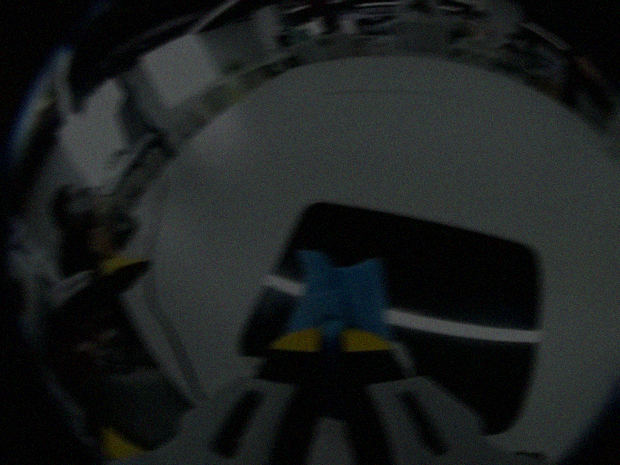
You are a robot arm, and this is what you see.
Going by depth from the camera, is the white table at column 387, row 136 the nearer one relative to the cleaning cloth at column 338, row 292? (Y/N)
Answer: N.
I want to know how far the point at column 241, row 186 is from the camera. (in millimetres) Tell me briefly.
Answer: 260 millimetres or so.
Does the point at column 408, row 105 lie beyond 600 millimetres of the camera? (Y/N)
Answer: N.
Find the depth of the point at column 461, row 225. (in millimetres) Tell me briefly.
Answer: That's 147 millimetres.
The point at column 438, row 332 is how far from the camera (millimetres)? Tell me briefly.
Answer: Estimated at 109 millimetres.
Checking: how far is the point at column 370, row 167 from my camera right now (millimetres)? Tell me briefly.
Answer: Estimated at 213 millimetres.
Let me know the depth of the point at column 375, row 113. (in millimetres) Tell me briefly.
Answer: It's about 282 millimetres away.
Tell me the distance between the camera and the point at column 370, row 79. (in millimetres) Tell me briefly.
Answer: 402 millimetres.
